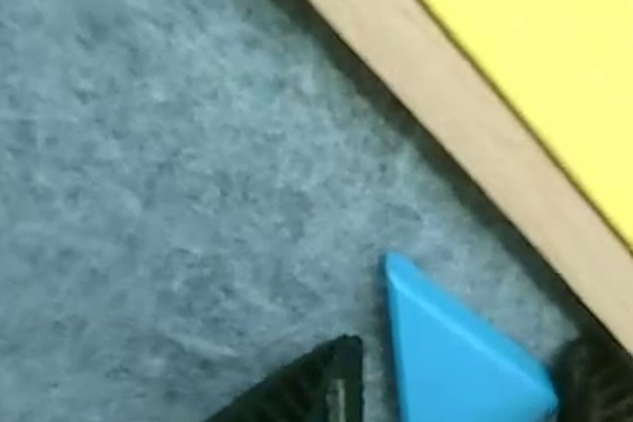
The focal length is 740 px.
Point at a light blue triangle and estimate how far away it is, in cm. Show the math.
Pixel: (475, 393)
Edge pixels: (399, 388), (547, 373)
Span in pixels = sqrt((547 - 399)^2 + (388 - 373)^2) = 149 px
True span ≈ 2.2 cm
Depth = focal length * true span / span in pixels = 740 * 2.2 / 149 = 10.9 cm
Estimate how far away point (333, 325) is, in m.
0.12
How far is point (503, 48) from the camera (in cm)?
9.0
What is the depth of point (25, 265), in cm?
11.4
